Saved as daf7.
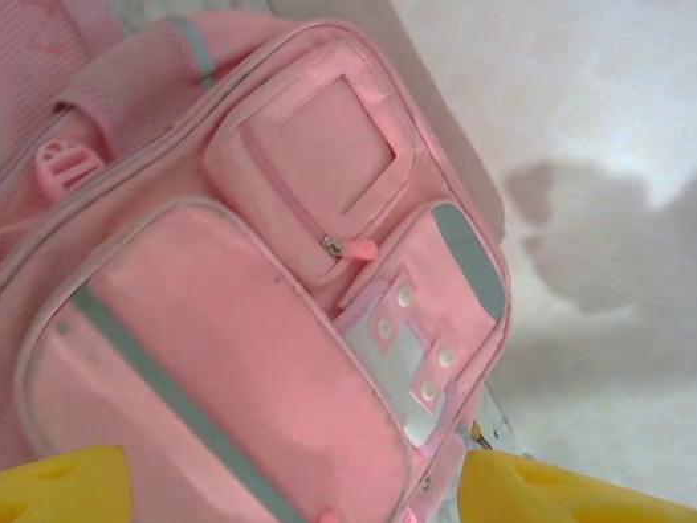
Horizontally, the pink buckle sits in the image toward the left.
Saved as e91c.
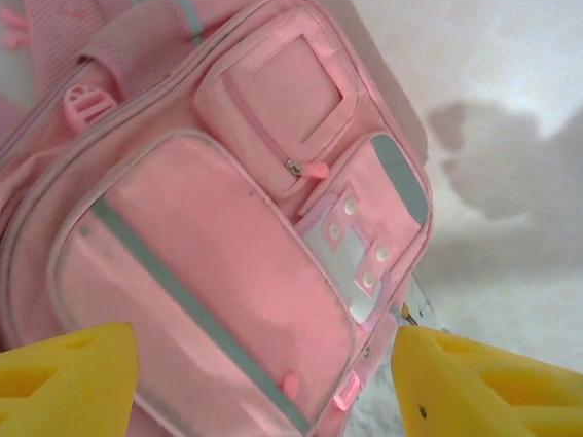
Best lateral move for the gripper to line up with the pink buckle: left.
